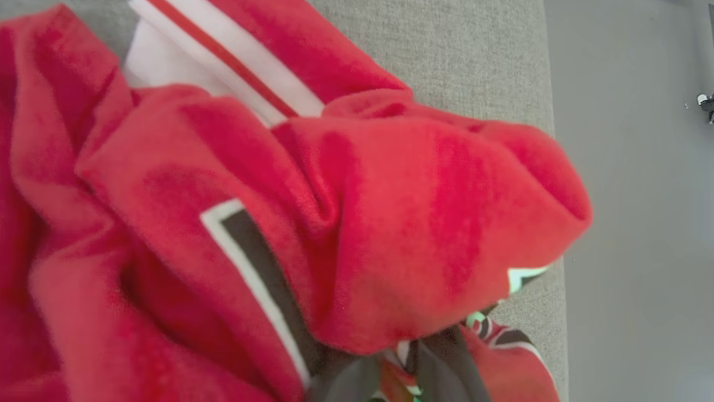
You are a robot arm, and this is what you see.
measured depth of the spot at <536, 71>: 215 millimeters.
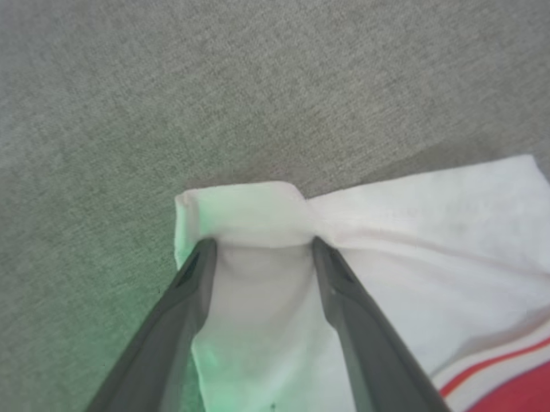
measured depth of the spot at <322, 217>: 105 millimeters.
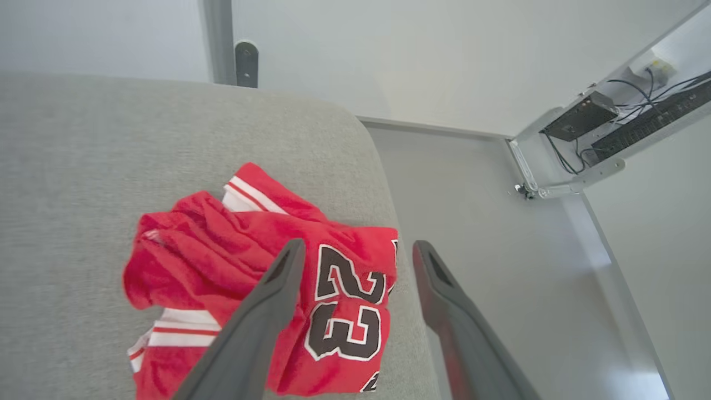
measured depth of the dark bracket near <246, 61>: 573 millimeters.
